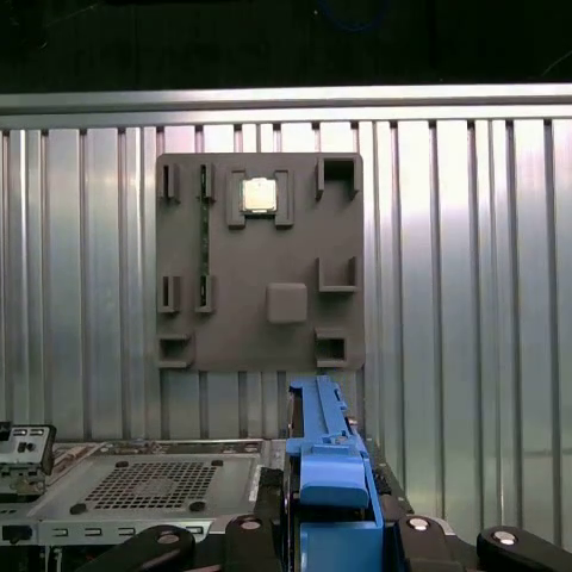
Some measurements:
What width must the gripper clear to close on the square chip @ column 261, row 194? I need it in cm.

Around 3.3cm.

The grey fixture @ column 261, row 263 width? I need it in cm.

Around 20.2cm.

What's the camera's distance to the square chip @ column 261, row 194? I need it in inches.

Around 17.9in.

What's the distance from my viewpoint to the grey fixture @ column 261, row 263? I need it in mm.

Around 465mm.

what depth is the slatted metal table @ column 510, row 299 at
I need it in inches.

Around 18.7in.

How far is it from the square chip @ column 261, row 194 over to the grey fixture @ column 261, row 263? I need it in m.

Around 0.067m.

